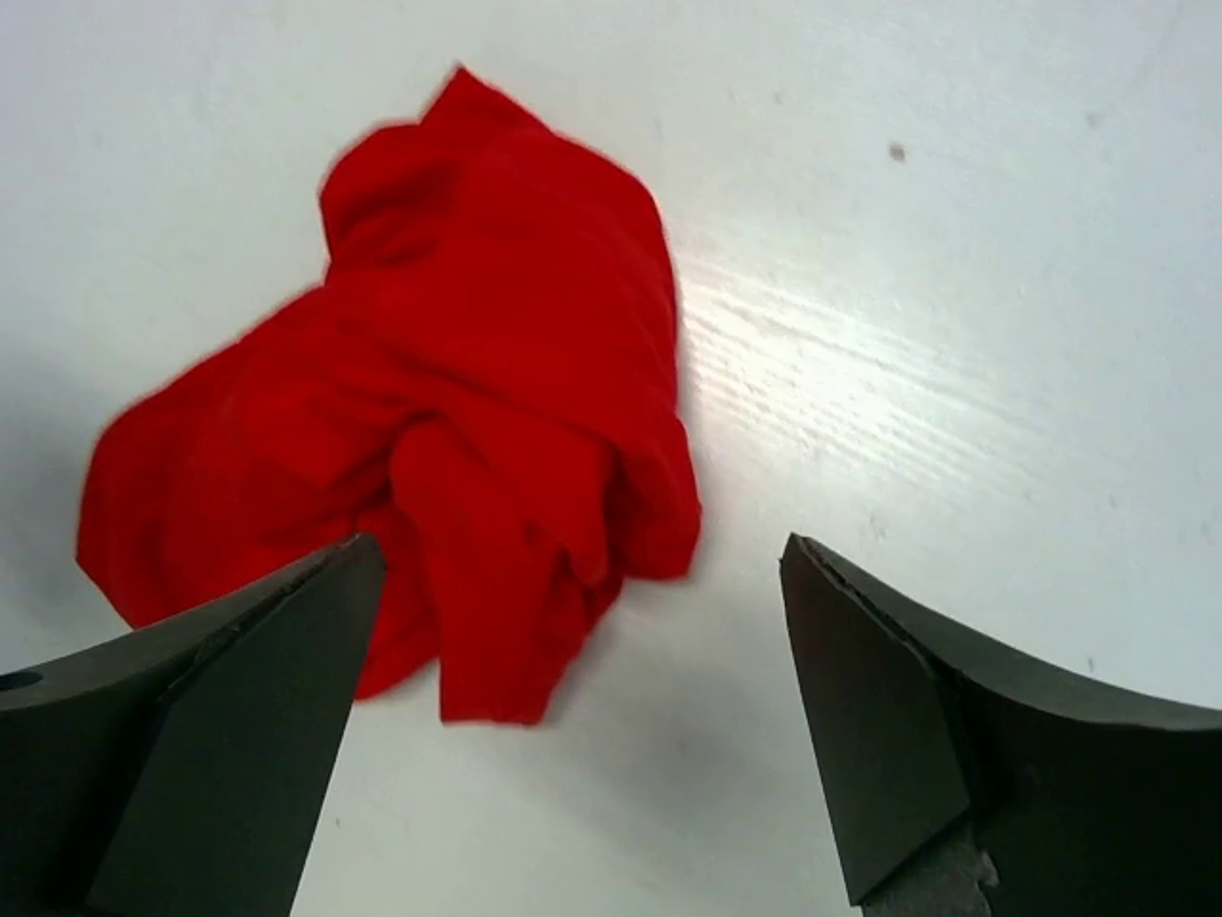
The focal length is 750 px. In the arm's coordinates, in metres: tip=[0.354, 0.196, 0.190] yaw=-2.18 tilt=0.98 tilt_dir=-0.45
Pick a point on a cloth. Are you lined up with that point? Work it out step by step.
Cloth: pixel (464, 400)
Going straight down, the gripper lands at: (678, 542)
Error right in the image ≈ -0.067 m
Error up in the image ≈ 0.049 m
Image right, in the arm's axes = (cos(yaw), sin(yaw)) = (cos(-2.18), sin(-2.18)) = (-0.572, -0.820)
Image up, in the arm's axes = (-sin(yaw), cos(yaw)) = (0.820, -0.572)
Move = error right · image right + error up · image up = -0.067 · (-0.572, -0.820) + 0.049 · (0.820, -0.572) = (0.079, 0.027) m
Target = tip + move = (0.354, 0.196) + (0.079, 0.027) = (0.433, 0.223) m
Distance to move = √(0.079² + 0.027²) = 0.083 m
Lined up (within 0.02 m)? 0.083 ≥ 0.02, so no
